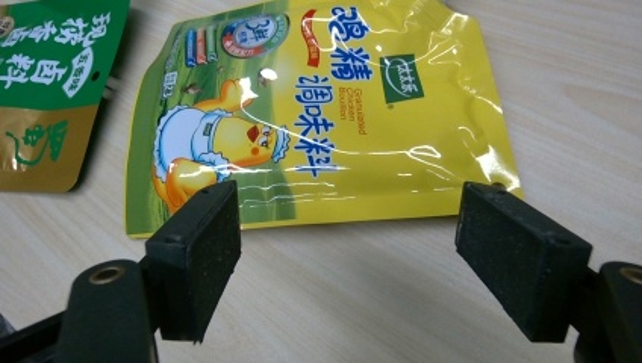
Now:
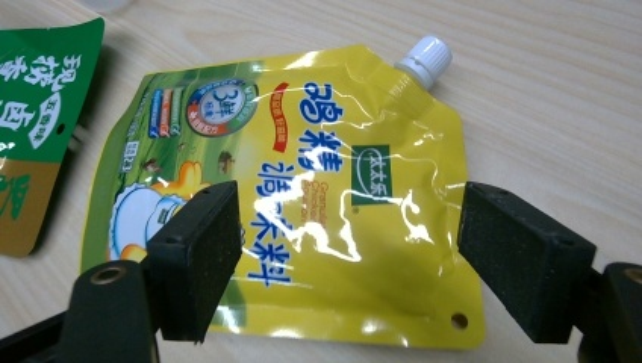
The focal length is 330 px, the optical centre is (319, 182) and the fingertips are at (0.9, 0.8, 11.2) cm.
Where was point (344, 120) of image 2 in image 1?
[371, 35]
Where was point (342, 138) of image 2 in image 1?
[370, 51]
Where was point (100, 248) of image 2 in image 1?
[146, 169]
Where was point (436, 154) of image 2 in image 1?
[459, 56]
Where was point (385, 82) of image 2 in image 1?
[405, 1]
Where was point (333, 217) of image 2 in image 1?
[370, 114]
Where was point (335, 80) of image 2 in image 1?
[359, 4]
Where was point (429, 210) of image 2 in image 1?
[458, 101]
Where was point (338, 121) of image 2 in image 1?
[365, 37]
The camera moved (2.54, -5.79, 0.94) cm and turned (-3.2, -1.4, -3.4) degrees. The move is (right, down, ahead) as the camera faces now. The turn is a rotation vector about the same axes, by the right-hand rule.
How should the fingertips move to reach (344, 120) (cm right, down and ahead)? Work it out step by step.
Match in image 1: (371, 35)
Lens distortion: small
With the camera's turn undone = (371, 35) rotated by (3.2, 1.4, 3.4) degrees = (390, 15)
Disparity in y = 15 - 120 = -105 px
Pixels from centre = 15 - 182 = -167 px
Depth = (focal length × move down - pixels from centre × move ahead) / disparity = (330 × (-5.79) - (-167) × 0.94) / (-105) = (-1910.7 - (-156.98)) / (-105) = -1753.72 / (-105) = 16.7 cm
Right of the camera = (x - centre x) × depth / focal length = (344 - 319) × 16.7 / 330 = 1.3 cm
Down from the camera = (y - centre y) × depth / focal length = (120 - 182) × 16.7 / 330 = -3.1 cm
From the fingertips = (right, down, depth) - fingertips = (1.3, -3.1, 16.7) - (0.9, 0.8, 11.2) = (0.4, -3.9, 5.5) cm
If I closed now, would that point be between the fingertips? no
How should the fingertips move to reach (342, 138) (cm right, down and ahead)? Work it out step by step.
Match in image 1: (370, 51)
Lens distortion: small
With the camera's turn undone = (370, 51) rotated by (3.2, 1.4, 3.4) degrees = (388, 32)
Disparity in y = 32 - 138 = -106 px
Pixels from centre = 32 - 182 = -150 px
Depth = (focal length × move down - pixels from centre × move ahead) / disparity = (330 × (-5.79) - (-150) × 0.94) / (-106) = (-1910.7 - (-141)) / (-106) = -1769.7 / (-106) = 16.7 cm
Right of the camera = (x - centre x) × depth / focal length = (342 - 319) × 16.7 / 330 = 1.2 cm
Down from the camera = (y - centre y) × depth / focal length = (138 - 182) × 16.7 / 330 = -2.2 cm
From the fingertips = (right, down, depth) - fingertips = (1.2, -2.2, 16.7) - (0.9, 0.8, 11.2) = (0.3, -3.0, 5.5) cm
If I closed now, would that point be between the fingertips? no
